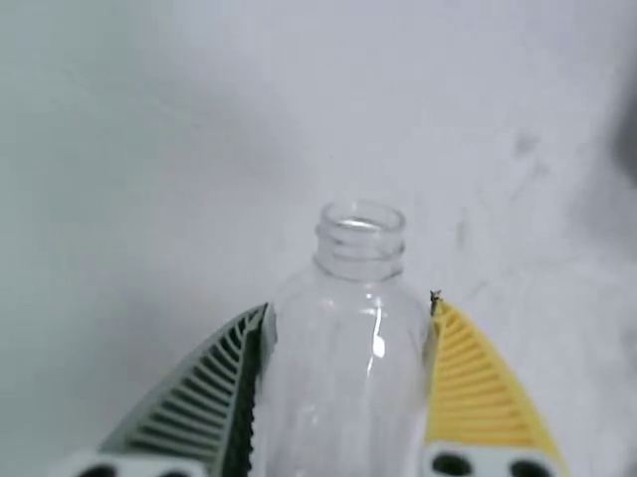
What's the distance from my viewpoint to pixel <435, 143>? 22.8 cm.
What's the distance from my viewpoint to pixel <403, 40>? 23.0 cm.
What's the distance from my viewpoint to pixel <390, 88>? 23.1 cm.
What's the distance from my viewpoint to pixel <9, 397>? 25.5 cm.
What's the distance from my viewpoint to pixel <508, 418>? 8.6 cm.
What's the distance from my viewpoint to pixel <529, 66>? 22.3 cm.
